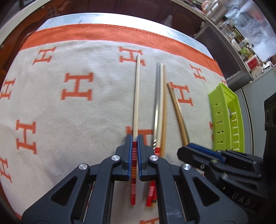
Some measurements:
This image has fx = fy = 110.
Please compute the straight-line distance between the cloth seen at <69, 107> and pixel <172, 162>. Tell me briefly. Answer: Roughly 16.1 cm.
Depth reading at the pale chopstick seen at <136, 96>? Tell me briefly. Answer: Estimated at 15.1 cm.
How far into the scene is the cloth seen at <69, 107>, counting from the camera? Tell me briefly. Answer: About 11.9 cm.
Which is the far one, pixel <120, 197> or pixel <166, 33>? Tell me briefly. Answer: The more distant is pixel <166, 33>.
